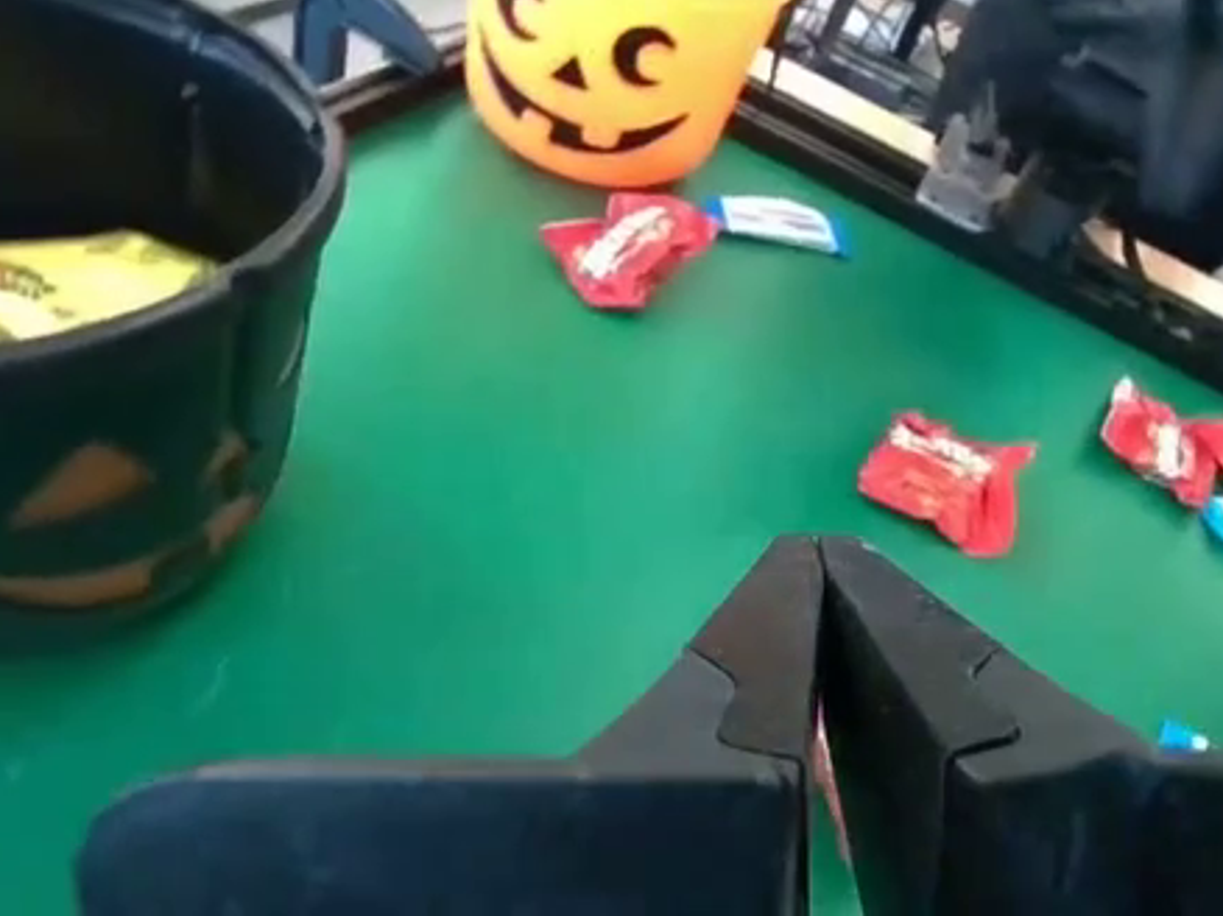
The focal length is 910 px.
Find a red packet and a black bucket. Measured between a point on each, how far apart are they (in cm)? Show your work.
Red packet: pixel (936, 478), depth ≈ 42.1 cm
Black bucket: pixel (68, 107), depth ≈ 27.8 cm
Offset in the image plane ≈ 32.5 cm
Depth offset = 42.1 - 27.8 = 14.3 cm
Straight-line distance = √(offset in the image plane² + depth offset²) = √(32.5² + 14.3²) = 35.5 cm
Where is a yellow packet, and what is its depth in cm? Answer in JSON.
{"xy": [48, 286], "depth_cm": 24.6}
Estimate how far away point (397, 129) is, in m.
0.494
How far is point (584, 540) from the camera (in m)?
0.345
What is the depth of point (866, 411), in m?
0.457
